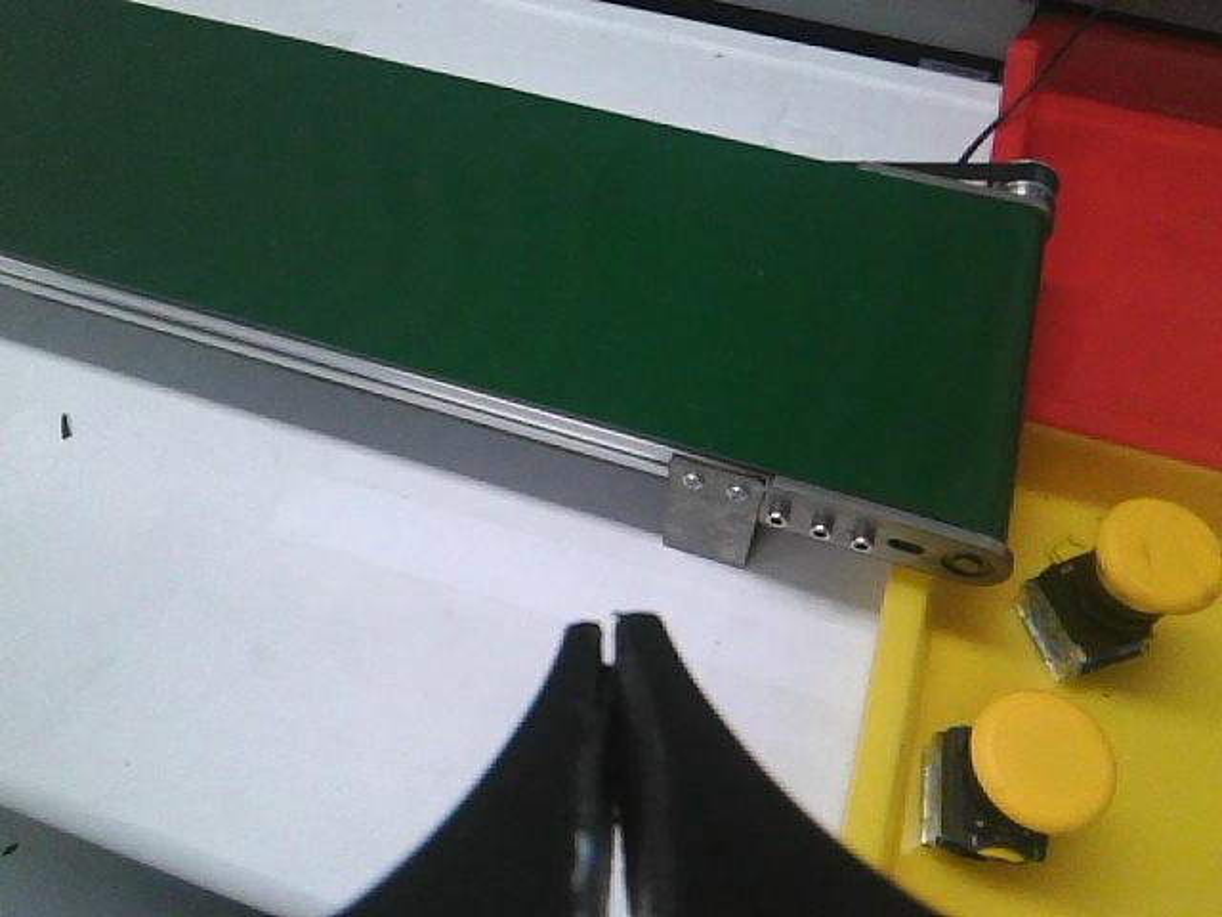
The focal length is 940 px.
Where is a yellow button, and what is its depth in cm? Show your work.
Pixel: (1041, 755)
Opposite edges: (997, 806), (1087, 716)
Size in pixels = sqrt((1087 - 997)**2 + (806 - 716)**2) = 127 px
Actual size ~ 3.6 cm
Distance = focal length * actual size / size in pixels = 940 * 3.6 / 127 = 26.6 cm
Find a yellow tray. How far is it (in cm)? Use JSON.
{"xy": [957, 648], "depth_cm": 35.1}
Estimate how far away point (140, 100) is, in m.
0.407
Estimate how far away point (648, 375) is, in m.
0.332
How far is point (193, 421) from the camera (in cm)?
40.5
